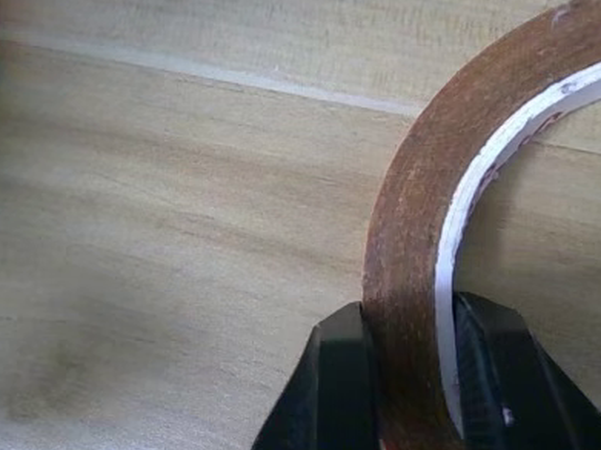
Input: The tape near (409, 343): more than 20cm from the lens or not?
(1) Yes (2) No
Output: 2
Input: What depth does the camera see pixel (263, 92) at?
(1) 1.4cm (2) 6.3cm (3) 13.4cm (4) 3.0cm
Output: 3
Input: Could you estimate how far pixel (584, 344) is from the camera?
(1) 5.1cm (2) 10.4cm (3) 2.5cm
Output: 2
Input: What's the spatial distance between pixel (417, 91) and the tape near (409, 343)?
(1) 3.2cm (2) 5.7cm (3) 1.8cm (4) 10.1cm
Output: 2
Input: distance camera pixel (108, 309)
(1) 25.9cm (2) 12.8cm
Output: 2
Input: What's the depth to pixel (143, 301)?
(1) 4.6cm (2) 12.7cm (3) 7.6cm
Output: 2
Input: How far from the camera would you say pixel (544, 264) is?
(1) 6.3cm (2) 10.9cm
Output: 2
